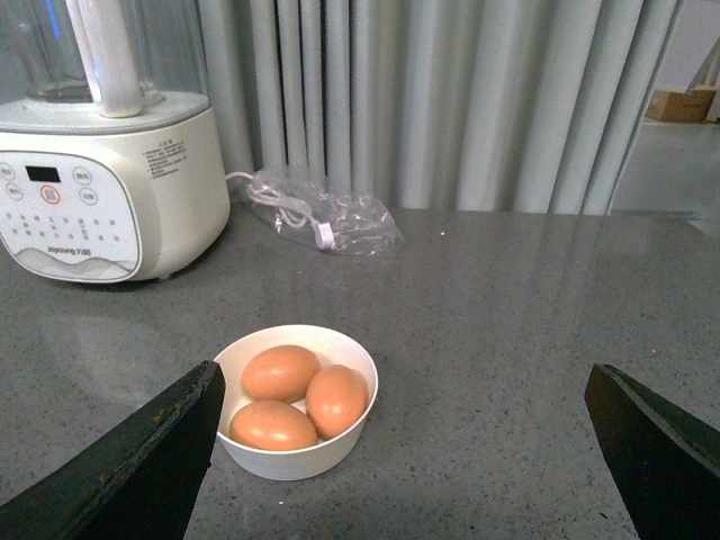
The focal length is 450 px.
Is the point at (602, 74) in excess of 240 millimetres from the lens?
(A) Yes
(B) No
A
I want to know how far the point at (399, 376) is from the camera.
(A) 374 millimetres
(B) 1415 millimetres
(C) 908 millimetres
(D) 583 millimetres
A
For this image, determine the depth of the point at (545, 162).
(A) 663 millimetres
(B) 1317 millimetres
A
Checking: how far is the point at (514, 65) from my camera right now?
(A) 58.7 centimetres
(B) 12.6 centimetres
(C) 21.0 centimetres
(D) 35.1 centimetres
A
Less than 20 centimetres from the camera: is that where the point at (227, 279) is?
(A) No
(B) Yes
A
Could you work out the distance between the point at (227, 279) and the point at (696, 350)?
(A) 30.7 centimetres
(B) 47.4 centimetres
B
